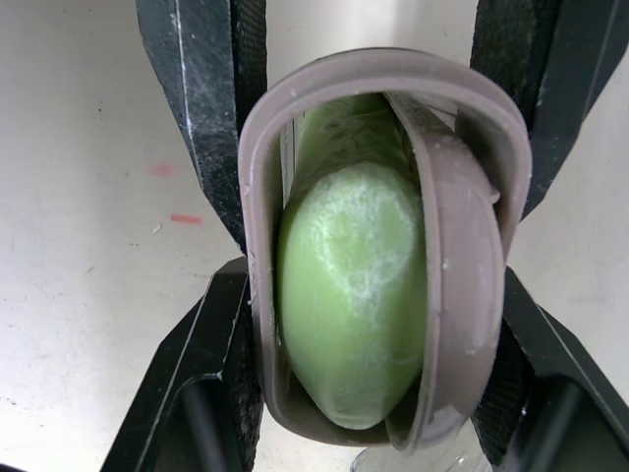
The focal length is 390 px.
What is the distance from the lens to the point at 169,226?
0.142 m

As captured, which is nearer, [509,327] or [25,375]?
[509,327]

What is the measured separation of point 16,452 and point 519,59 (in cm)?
22.5

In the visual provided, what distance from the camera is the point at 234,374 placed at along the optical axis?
6.1cm

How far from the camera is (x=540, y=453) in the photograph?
0.060 metres

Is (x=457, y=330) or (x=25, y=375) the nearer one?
(x=457, y=330)

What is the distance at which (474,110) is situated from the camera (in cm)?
5.4

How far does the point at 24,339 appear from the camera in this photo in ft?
0.498

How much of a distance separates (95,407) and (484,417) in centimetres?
15.7

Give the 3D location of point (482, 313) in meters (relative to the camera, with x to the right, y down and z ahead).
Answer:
(0.022, 0.010, 0.052)

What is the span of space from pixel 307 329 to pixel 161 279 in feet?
0.351

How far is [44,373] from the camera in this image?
0.155 meters

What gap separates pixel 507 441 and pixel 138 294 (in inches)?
5.22

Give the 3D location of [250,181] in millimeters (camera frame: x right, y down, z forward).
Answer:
(-11, -9, 61)

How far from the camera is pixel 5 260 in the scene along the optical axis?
0.144 meters

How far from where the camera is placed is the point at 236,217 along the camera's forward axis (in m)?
0.062

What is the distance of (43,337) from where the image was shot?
0.152m

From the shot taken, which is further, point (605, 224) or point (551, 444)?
point (605, 224)

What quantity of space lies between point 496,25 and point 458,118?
0.022 meters

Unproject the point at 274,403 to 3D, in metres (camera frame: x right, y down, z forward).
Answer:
(-0.008, 0.030, 0.069)

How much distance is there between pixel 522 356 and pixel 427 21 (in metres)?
0.105
